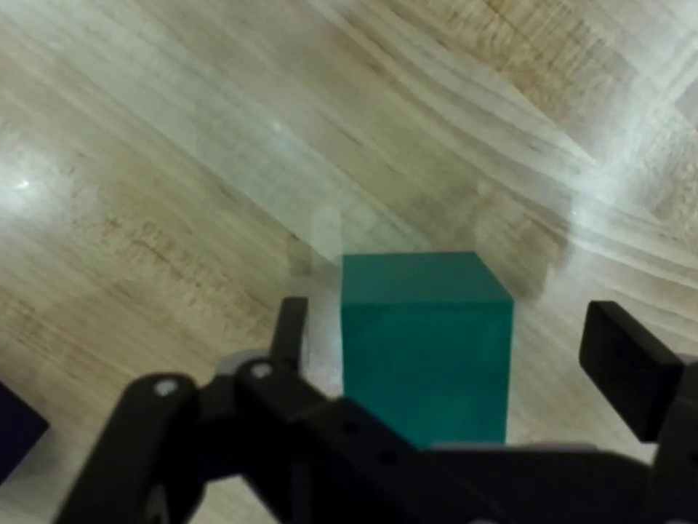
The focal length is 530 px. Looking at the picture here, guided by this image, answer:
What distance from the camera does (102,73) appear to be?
0.160 m

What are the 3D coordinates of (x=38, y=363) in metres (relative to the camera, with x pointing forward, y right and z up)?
(0.194, -0.113, -0.037)

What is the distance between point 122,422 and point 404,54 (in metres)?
0.122

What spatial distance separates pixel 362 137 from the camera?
0.164 metres

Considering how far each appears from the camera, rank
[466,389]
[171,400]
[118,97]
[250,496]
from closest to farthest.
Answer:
1. [171,400]
2. [466,389]
3. [118,97]
4. [250,496]

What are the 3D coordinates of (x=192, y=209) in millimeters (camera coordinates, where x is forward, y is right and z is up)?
(173, -51, 17)

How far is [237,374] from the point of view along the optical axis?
112 mm

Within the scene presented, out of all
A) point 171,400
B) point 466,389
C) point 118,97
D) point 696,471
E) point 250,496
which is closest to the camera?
point 696,471

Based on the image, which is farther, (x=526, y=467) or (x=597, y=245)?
(x=597, y=245)

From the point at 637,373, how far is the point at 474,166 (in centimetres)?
7.4

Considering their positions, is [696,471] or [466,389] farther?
[466,389]

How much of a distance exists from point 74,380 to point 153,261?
2.31 inches

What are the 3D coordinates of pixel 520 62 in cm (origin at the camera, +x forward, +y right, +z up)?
(15.6, 5.0, 5.8)

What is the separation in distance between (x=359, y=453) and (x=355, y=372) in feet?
0.179

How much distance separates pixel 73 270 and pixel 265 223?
0.068 metres

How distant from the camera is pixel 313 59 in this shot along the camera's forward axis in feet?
0.515

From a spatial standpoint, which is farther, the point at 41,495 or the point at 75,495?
the point at 41,495

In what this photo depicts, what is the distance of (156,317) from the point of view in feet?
0.613

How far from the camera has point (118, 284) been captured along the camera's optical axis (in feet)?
0.600

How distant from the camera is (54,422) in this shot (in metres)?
0.202

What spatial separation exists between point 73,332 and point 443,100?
0.488 feet

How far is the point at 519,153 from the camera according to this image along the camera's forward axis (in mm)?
165

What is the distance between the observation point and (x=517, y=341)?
18.6 centimetres
